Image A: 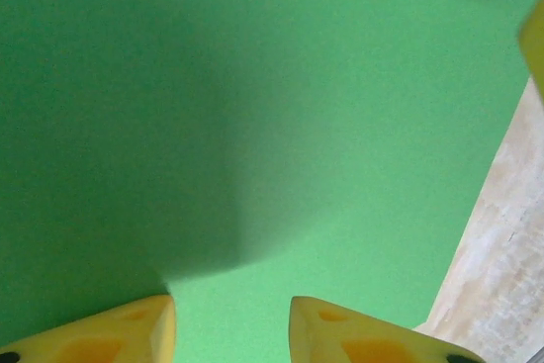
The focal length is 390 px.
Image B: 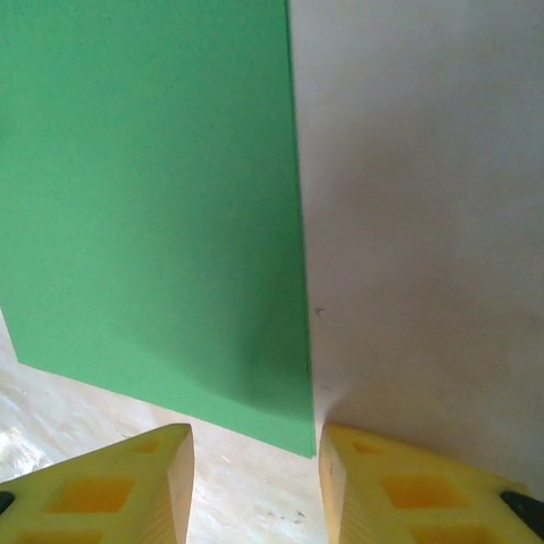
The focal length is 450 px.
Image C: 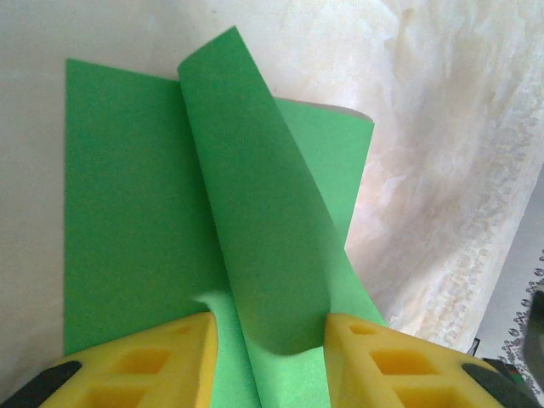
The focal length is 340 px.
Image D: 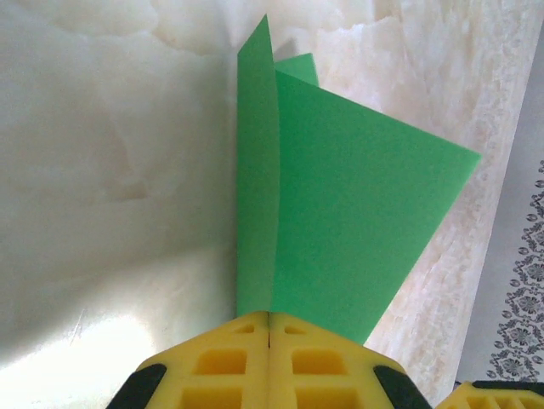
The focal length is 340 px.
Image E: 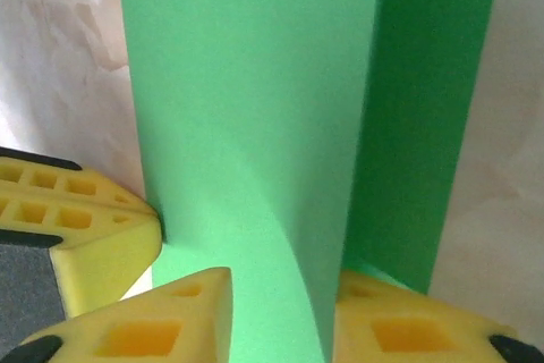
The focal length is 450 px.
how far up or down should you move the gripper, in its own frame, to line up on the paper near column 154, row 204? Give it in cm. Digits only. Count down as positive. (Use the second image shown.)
-4.8

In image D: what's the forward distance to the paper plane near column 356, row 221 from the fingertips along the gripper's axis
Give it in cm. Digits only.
2.5

